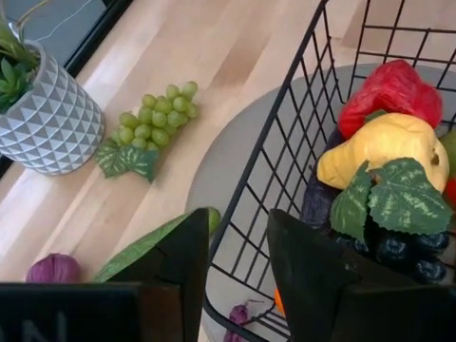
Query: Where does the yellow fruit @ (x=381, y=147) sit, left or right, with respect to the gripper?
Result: Right, that's it.
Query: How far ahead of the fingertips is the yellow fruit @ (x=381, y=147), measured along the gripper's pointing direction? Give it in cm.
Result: Around 11.4 cm forward.
